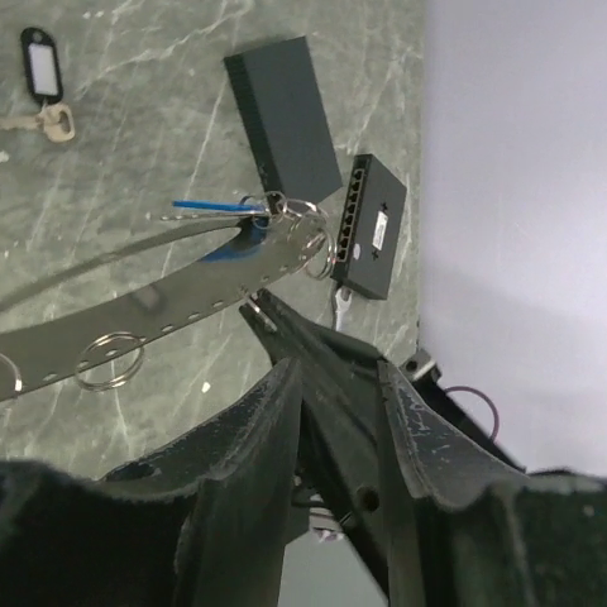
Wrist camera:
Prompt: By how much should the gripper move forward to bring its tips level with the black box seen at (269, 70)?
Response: 40.5 cm

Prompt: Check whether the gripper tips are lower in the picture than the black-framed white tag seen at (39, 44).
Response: yes

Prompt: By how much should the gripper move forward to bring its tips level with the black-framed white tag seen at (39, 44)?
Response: 27.3 cm

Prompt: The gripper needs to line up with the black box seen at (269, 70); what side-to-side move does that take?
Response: left: 8.1 cm

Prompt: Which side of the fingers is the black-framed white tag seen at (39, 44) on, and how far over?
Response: left: 20.6 cm

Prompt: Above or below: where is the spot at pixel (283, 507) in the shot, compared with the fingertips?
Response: below

